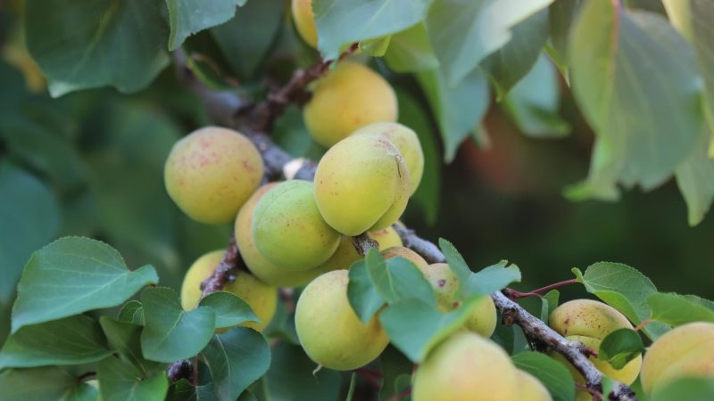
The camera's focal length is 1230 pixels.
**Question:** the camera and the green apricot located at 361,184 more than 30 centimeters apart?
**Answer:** yes

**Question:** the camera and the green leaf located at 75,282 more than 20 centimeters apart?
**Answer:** yes

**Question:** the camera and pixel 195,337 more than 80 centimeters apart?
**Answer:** no

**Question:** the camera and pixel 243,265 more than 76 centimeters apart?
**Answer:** no

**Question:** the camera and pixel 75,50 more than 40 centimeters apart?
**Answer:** yes

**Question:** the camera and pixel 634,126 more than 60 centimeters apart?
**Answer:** no

